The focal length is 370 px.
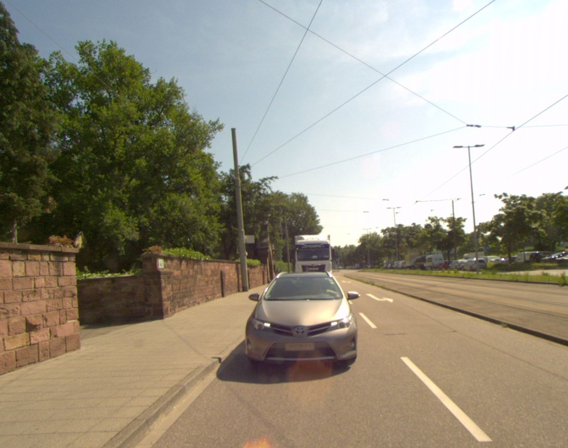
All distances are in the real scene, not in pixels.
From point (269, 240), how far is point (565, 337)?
32619 millimetres

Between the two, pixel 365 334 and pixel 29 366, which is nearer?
pixel 29 366

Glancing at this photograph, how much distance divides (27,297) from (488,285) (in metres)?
21.2

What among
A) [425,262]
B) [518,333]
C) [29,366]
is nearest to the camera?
[29,366]

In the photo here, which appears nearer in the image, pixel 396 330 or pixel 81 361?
pixel 81 361

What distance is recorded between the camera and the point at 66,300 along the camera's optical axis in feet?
23.5

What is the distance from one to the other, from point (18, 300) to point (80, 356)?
1.86 m

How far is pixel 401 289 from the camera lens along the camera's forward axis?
21.9 metres

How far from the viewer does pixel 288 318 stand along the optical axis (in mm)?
5580

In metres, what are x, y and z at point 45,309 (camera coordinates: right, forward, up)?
(-4.08, 6.69, -1.51)

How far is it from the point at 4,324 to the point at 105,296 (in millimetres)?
6736

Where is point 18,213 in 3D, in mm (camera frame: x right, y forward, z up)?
(-9009, 13776, 264)

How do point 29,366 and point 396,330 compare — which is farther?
point 396,330

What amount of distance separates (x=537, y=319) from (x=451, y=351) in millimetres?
3985

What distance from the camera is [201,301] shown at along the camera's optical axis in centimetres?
1594

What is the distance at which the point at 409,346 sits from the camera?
704 centimetres

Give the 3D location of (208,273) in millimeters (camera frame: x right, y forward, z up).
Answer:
(-3402, 17386, -2353)

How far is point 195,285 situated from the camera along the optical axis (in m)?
15.5

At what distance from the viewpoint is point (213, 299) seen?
694 inches

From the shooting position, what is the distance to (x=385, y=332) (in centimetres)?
876

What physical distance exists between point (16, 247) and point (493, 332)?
51.2ft

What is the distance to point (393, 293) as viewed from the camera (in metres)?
20.1

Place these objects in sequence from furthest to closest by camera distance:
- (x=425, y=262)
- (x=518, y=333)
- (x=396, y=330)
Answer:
(x=425, y=262)
(x=396, y=330)
(x=518, y=333)
